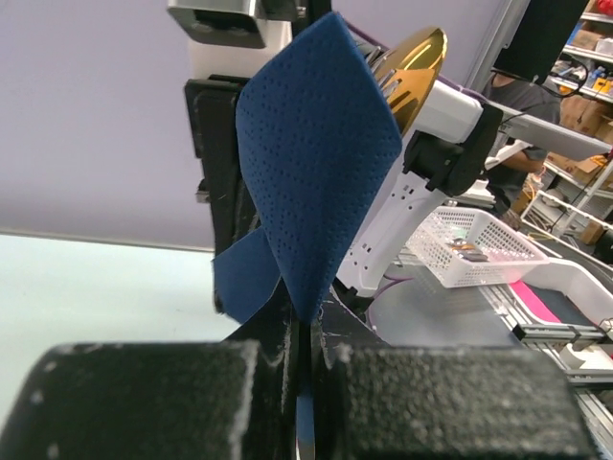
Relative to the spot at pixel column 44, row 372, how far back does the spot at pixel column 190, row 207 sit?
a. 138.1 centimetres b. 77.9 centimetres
b
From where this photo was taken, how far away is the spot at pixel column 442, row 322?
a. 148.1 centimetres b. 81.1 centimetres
b
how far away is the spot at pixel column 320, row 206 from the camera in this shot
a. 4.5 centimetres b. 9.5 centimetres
b
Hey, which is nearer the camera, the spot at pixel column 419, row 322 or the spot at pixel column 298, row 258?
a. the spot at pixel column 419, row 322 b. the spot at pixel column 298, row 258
b
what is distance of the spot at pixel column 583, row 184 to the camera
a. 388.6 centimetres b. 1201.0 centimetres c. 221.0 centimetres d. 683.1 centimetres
a
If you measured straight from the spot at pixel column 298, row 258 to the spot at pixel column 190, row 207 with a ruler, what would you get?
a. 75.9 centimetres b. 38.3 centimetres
a
